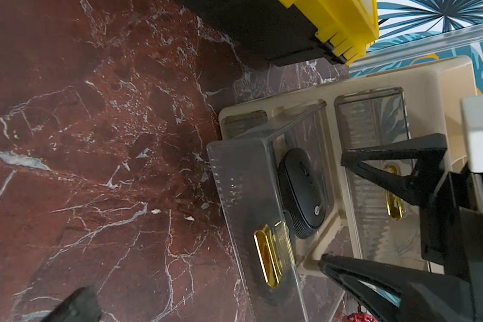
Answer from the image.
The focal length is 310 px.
Question: Fingertips: closer than 100 mm to the beige organizer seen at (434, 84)?
a. No b. Yes
Answer: a

